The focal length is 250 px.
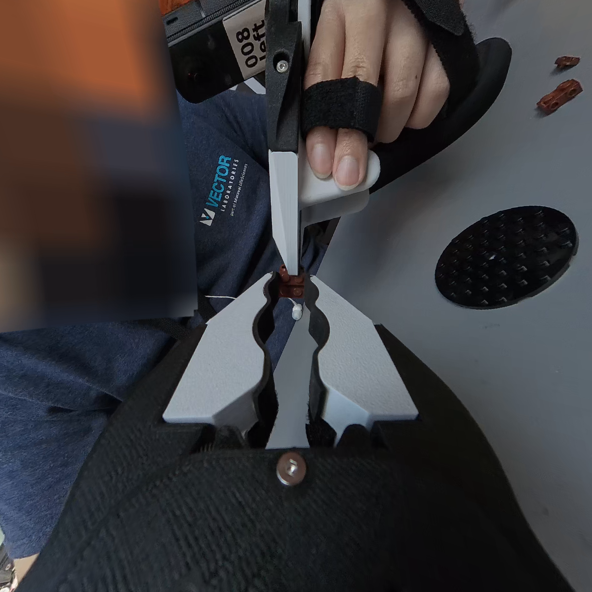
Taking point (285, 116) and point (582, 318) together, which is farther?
point (285, 116)

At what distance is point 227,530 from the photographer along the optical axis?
42mm

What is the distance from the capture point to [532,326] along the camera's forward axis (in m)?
0.110

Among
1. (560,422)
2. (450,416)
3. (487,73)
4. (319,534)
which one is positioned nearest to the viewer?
(319,534)

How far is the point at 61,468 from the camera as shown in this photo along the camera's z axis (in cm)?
21.0

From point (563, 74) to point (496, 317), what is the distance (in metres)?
0.178

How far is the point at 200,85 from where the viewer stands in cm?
18.0

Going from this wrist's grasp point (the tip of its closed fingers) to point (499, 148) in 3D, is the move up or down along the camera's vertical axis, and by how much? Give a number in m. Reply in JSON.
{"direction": "up", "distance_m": 0.092}

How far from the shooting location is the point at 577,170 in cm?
12.6

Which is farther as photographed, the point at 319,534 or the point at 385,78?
the point at 385,78

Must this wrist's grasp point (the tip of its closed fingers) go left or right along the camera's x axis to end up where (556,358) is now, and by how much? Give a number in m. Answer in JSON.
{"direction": "right", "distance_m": 0.105}

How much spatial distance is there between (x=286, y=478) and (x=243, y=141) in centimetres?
39.9

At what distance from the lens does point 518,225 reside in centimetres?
13.3

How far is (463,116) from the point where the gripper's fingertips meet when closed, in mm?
212

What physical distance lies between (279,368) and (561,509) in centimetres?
22.8

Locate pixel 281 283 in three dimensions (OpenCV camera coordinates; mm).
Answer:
(-9, -7, 148)

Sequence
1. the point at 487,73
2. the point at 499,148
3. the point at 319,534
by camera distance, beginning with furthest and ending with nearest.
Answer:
the point at 487,73 > the point at 499,148 > the point at 319,534

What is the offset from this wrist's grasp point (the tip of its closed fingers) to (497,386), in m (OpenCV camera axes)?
(0.091, 0.053, -0.044)

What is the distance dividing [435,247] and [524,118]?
0.341 feet

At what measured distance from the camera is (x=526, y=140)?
16.1 cm

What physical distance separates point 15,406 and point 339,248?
34.4 centimetres

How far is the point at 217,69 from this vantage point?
0.174 metres

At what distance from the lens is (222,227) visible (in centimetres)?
31.3

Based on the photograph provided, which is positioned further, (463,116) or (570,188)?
(463,116)

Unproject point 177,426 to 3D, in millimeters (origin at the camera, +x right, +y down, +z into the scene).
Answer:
(-30, 32, 62)

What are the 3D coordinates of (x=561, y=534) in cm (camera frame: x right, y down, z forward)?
(8.3, 7.4, 7.7)

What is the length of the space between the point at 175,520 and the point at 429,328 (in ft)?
0.494
